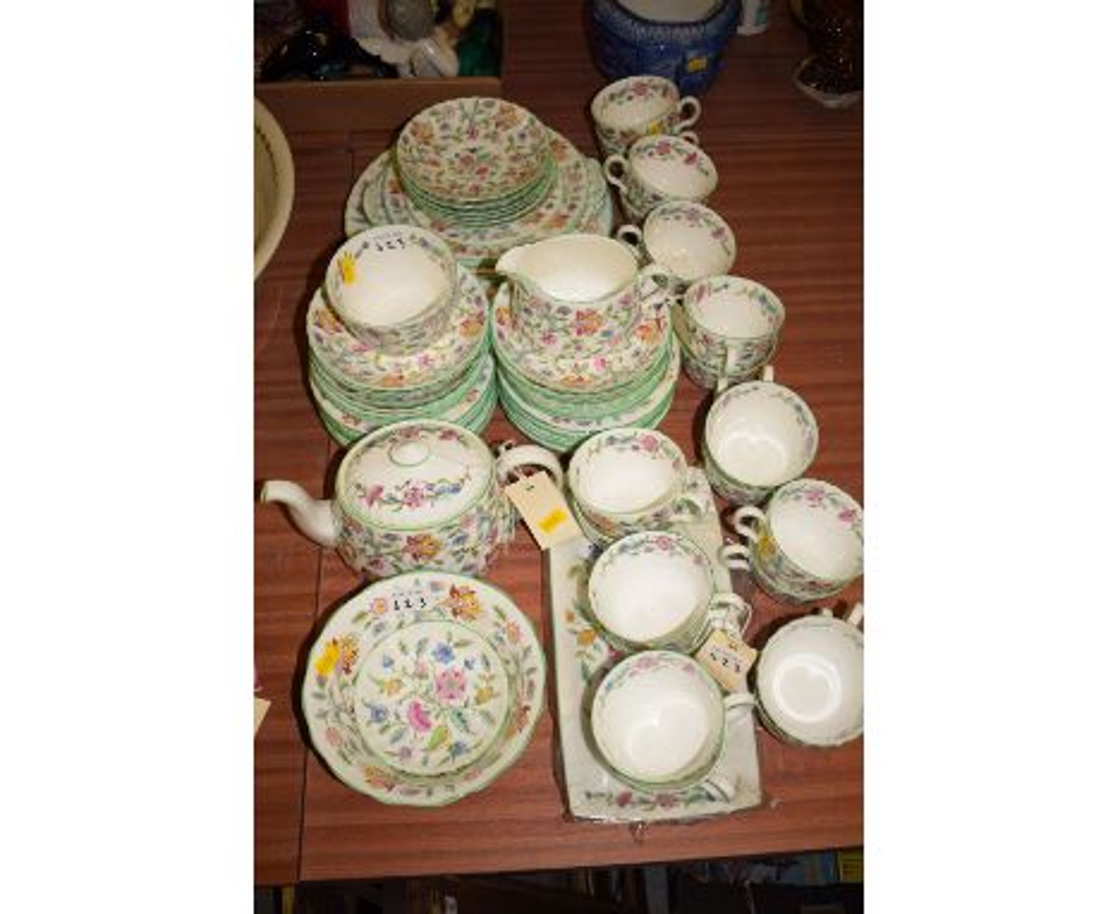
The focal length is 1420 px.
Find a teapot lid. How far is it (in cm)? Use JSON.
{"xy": [415, 474], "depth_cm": 101.1}
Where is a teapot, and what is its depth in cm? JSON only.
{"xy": [415, 501], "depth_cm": 100.7}
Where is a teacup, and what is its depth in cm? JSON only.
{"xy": [664, 723], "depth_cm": 101.9}
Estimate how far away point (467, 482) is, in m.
1.018
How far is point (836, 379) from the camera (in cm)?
121.5
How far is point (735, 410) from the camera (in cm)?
114.2
